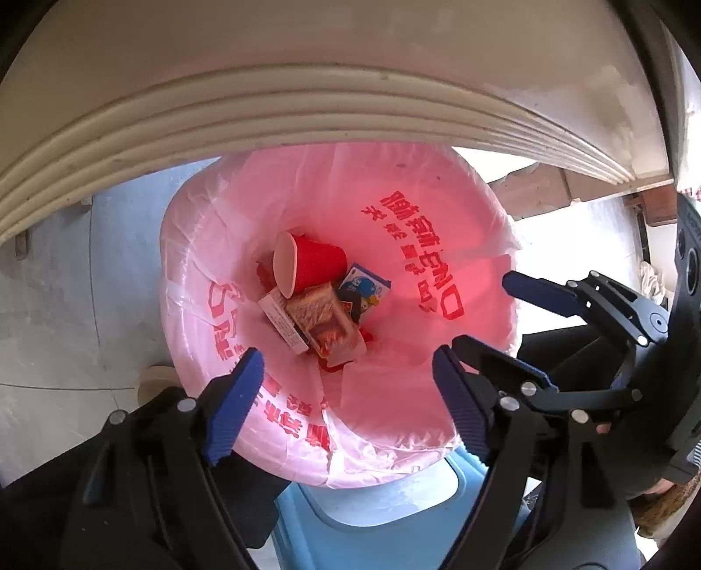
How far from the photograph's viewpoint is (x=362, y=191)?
249 mm

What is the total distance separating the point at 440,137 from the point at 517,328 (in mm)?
183

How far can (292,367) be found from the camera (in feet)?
0.940

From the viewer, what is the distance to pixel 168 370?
0.324 m

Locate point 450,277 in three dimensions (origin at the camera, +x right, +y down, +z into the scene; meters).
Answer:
(0.101, -0.004, 0.263)

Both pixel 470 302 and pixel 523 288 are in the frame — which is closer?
pixel 523 288

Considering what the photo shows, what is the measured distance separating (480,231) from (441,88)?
184mm

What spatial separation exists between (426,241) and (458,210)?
0.062 m

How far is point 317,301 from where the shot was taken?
32.3 centimetres

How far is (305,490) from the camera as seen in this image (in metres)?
0.295

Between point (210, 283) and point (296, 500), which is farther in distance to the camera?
point (296, 500)

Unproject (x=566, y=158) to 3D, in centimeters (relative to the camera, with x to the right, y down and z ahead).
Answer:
(10.8, -6.2, 9.2)

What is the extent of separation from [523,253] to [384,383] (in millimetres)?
185

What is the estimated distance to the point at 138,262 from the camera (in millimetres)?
333

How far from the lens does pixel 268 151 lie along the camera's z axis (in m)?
0.138

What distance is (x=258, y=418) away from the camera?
0.156m

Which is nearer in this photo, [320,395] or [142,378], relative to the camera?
[320,395]

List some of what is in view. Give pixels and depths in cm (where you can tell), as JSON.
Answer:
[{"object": "bin bag", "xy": [438, 197], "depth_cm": 22.0}, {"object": "red cup", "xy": [313, 262], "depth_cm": 33.4}, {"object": "blue stool", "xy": [394, 517]}]
